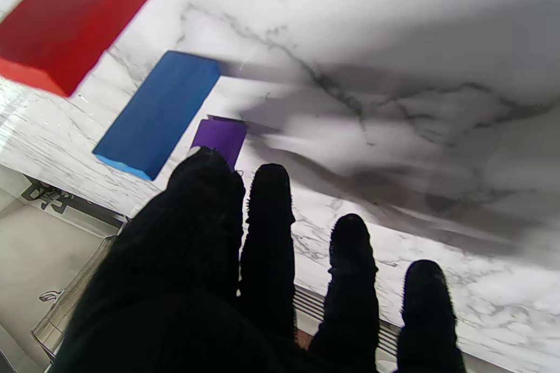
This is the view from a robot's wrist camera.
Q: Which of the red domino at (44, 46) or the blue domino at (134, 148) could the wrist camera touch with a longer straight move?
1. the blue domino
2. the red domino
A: 1
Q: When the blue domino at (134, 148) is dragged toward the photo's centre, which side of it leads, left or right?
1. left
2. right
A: 2
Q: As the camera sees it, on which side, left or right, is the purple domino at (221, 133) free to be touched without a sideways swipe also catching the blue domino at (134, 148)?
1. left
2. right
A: 2
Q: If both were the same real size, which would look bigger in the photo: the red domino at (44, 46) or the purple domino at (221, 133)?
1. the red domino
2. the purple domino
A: 1
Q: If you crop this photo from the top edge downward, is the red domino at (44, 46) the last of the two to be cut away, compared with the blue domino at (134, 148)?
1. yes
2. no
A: 2
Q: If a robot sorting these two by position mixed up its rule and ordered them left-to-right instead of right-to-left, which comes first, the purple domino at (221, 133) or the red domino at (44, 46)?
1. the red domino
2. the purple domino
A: 1
